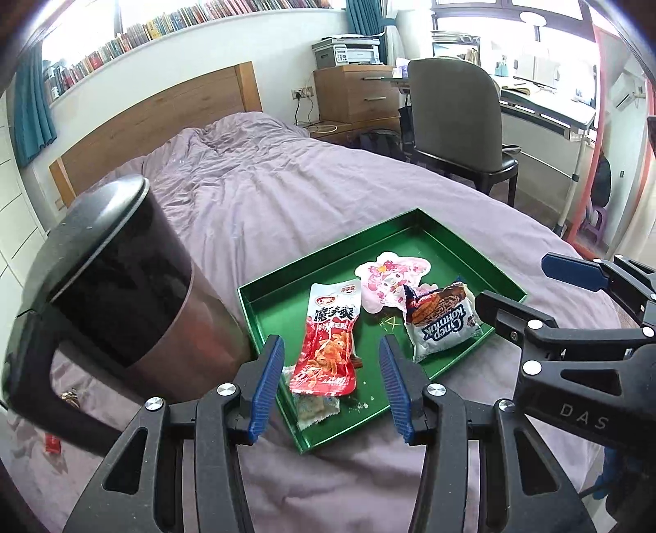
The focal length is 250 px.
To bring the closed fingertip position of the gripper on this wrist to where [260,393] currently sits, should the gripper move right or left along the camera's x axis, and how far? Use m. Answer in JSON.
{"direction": "left", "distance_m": 0.023}

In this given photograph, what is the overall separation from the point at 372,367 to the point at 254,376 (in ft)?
0.616

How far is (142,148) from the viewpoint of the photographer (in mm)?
1093

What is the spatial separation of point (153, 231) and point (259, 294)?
216 millimetres

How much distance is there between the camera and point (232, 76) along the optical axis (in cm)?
113.2

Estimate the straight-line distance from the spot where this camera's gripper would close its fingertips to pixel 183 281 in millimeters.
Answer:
106

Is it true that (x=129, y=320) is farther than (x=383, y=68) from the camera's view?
No

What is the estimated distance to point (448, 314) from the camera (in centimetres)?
22.9

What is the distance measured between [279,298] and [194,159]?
883mm

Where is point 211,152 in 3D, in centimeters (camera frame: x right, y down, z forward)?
(-51.4, -54.6, 92.3)

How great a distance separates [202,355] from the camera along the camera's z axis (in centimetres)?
17.3

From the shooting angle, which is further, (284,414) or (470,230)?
(470,230)

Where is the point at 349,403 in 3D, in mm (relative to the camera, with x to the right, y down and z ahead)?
(20, 123, 224)

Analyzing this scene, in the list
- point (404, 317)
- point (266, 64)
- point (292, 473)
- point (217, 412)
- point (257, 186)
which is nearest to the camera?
point (217, 412)

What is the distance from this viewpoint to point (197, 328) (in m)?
0.165

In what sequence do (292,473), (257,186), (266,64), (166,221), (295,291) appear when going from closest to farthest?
(166,221) → (292,473) → (295,291) → (257,186) → (266,64)

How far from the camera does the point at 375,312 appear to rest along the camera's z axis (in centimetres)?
27.8

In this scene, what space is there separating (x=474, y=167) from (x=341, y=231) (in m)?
0.757

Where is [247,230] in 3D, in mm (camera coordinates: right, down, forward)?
(-145, -83, 430)

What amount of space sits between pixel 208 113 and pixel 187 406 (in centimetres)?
172.9

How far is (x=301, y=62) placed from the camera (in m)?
1.314

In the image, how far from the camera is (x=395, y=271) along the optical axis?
312mm

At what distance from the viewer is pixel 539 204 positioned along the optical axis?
3.742ft

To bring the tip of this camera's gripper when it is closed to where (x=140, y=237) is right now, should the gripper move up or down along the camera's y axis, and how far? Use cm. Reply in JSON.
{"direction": "up", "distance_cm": 5.7}

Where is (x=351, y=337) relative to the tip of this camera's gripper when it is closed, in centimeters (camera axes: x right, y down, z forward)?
(2.3, 2.7, 12.4)

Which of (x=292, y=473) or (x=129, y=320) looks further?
(x=292, y=473)

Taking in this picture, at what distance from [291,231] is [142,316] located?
0.315 m
